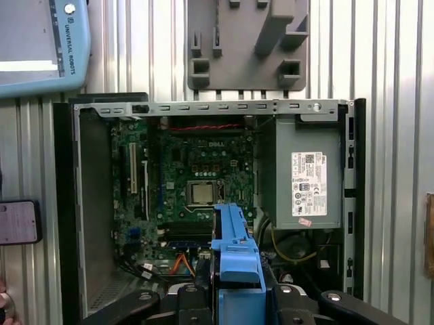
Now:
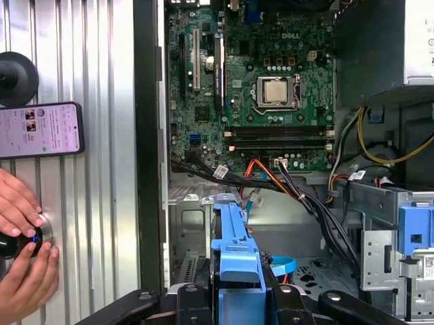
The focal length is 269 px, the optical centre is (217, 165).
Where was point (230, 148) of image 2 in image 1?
[162, 244]
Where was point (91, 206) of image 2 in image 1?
[49, 285]
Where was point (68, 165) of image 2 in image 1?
[29, 253]
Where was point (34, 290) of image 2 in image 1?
out of view
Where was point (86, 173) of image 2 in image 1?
[44, 257]
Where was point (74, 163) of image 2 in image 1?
[34, 249]
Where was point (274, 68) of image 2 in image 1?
[201, 173]
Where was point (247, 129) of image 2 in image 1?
[180, 224]
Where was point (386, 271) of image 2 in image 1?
out of view
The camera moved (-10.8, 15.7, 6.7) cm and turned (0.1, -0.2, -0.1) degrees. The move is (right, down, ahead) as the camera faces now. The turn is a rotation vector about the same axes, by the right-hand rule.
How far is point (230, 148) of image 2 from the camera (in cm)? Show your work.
In image 1: (162, 244)
Lens distortion: small
Without the rotation = (162, 244) rotated by (-0.1, 0.2, 0.1) degrees = (163, 244)
Disparity in y = 244 - 148 = 96 px
Pixels from centre = 244 - 165 = 79 px
Depth = (focal length × move down - pixels from centre × move ahead) / disparity = (269 × 15.7 - 79 × 6.7) / 96 = (4223.3 - 529.3) / 96 = 3694 / 96 = 38.5 cm
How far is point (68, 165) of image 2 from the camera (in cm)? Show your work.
In image 1: (29, 253)
Lens distortion: small
Without the rotation = (29, 253) rotated by (-0.1, 0.2, 0.1) degrees = (30, 253)
Disparity in y = 253 - 165 = 88 px
Pixels from centre = 253 - 165 = 88 px
Depth = (focal length × move down - pixels from centre × move ahead) / disparity = (269 × 15.7 - 88 × 6.7) / 88 = (4223.3 - 589.6) / 88 = 3633.7 / 88 = 41.3 cm
